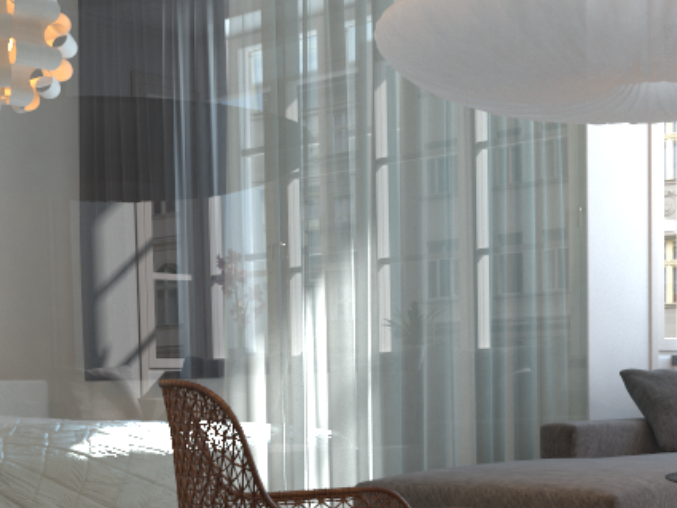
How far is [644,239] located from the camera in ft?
19.4

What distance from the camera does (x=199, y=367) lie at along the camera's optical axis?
4155mm

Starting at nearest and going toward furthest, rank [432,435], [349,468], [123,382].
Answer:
[123,382] < [349,468] < [432,435]

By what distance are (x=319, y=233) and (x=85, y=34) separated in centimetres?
99

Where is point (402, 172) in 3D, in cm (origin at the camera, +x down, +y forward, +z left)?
(-27, 486, -22)

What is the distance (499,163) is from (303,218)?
3.39 ft

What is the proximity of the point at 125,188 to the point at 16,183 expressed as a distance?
1.13 feet

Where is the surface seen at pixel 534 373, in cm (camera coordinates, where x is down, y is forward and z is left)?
(45, 531, -74)

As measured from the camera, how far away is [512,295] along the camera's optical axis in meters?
5.25

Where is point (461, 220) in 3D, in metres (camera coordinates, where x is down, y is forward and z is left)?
(-0.12, 5.06, -0.43)

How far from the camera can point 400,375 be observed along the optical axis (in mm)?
4775

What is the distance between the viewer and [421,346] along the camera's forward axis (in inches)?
191

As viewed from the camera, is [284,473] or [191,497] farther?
[284,473]

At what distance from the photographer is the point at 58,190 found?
3.87 m

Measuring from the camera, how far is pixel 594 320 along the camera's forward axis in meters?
5.62

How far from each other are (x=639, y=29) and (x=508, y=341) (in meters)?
2.08

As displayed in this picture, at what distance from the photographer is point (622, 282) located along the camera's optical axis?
5.78 metres

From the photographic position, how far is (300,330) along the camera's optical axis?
4457mm

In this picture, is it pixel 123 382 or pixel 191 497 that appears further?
pixel 123 382

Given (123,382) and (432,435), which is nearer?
(123,382)

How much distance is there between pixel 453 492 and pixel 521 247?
1.52 metres

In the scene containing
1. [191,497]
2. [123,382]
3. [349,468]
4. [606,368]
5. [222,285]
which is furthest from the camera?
[606,368]

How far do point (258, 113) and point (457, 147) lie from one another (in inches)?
36.9
